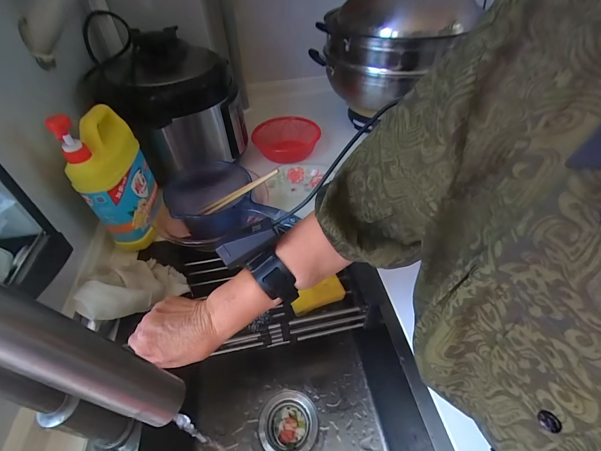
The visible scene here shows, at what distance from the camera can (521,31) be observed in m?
0.17

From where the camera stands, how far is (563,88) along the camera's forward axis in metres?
0.15

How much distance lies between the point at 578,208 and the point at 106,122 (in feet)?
1.97

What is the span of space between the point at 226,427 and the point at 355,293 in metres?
0.34

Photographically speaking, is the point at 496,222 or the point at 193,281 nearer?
the point at 496,222

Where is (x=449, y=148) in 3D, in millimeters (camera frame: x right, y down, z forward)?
(108, -56, 219)

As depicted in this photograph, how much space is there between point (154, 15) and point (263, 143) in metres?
0.46

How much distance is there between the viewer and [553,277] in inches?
6.68

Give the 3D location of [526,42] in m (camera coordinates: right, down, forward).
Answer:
(0.131, -0.106, 0.173)

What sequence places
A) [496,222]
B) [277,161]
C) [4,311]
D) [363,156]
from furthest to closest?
1. [277,161]
2. [363,156]
3. [496,222]
4. [4,311]

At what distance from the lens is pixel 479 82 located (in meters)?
0.19

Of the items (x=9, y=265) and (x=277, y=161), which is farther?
(x=277, y=161)

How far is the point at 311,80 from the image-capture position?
0.97 meters

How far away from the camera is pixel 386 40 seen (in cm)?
62.1

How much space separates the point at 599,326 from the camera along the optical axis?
155mm

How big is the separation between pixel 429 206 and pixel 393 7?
2.042ft

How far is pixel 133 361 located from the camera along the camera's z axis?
0.14 metres

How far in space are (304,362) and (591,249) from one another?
2.270 ft

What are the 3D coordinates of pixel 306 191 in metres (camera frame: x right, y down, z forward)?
(0.013, -0.076, 0.677)

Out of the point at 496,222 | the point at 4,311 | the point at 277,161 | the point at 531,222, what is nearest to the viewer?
the point at 4,311

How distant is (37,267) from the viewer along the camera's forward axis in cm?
38.7

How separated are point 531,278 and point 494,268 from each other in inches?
0.75

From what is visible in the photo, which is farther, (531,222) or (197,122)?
(197,122)
